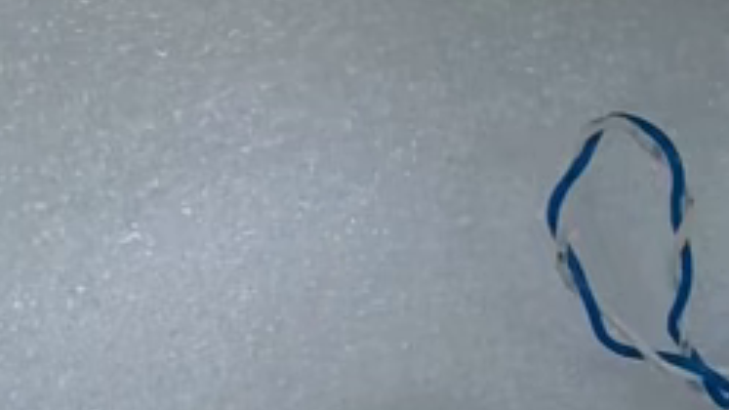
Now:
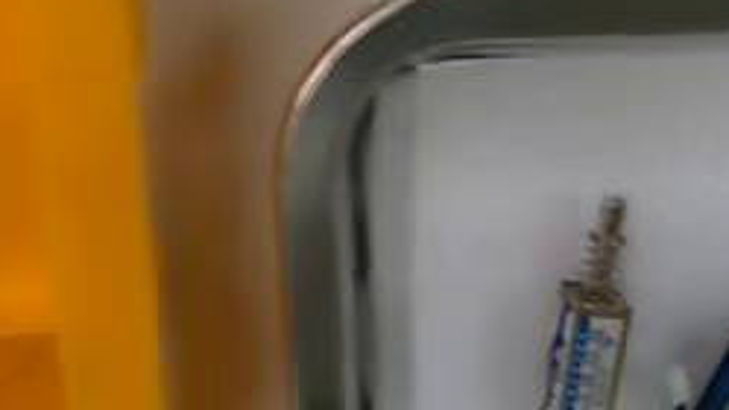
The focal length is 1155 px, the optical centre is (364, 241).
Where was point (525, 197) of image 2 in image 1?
out of view
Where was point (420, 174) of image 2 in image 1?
out of view
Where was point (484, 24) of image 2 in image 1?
out of view
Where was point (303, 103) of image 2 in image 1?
out of view
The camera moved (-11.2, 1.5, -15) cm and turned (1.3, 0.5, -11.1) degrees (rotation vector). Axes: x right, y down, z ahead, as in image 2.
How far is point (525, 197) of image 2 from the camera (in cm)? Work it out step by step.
Match in image 1: out of view, so can't triangulate
Estimated depth ~ 26.0 cm
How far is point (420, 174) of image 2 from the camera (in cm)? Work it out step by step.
Match in image 1: out of view, so can't triangulate
Estimated depth ~ 25.6 cm
